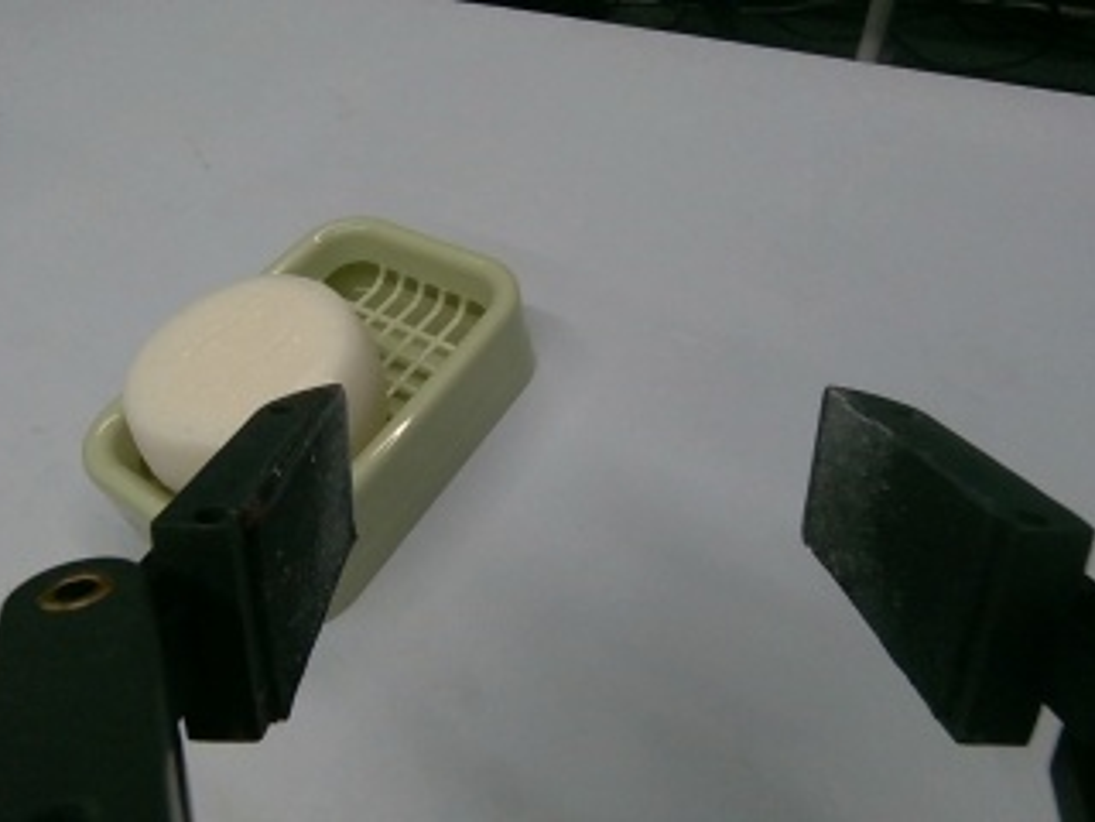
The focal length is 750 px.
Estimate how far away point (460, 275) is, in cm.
23.7
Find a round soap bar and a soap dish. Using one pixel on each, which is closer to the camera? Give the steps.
Round soap bar: at (265, 340), depth ≈ 19.3 cm
Soap dish: at (432, 296), depth ≈ 25.2 cm
Compare the depths: 19.3 < 25.2
Closer: round soap bar
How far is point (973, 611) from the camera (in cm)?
7.2
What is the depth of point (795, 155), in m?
0.302
